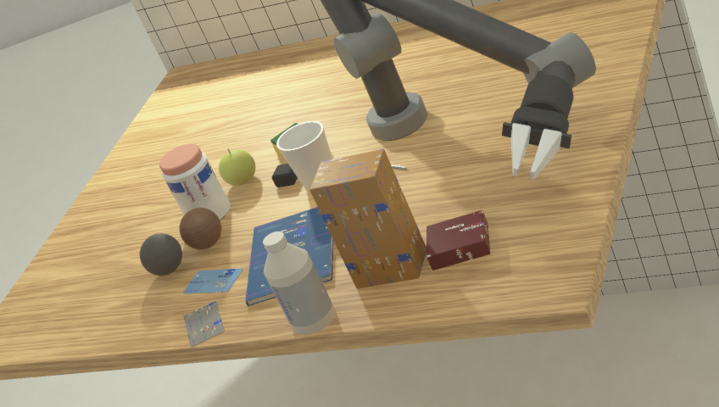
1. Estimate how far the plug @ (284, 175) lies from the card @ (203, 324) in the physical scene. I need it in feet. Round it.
Roughly 1 ft.
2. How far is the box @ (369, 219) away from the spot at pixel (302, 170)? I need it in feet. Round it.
About 1 ft.
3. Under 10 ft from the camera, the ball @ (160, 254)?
Yep
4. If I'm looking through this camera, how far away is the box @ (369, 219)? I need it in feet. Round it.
Roughly 6 ft.
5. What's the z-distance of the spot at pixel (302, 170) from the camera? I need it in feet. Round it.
7 ft from the camera.
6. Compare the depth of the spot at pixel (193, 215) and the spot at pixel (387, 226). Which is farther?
The spot at pixel (193, 215) lies farther out.
